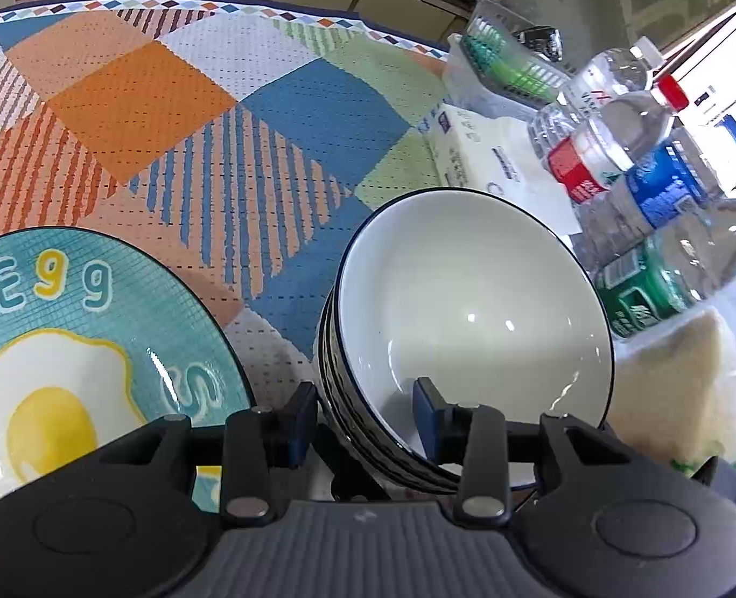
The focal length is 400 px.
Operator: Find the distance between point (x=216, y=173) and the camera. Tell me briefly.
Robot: Roughly 250 millimetres.
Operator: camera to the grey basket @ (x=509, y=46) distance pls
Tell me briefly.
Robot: Looks like 306 millimetres.
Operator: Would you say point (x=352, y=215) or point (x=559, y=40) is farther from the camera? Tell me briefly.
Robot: Point (x=559, y=40).
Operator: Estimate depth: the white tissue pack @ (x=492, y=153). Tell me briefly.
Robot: Around 299 millimetres.
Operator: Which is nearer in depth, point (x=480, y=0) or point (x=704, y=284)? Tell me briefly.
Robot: The closer one is point (x=704, y=284).
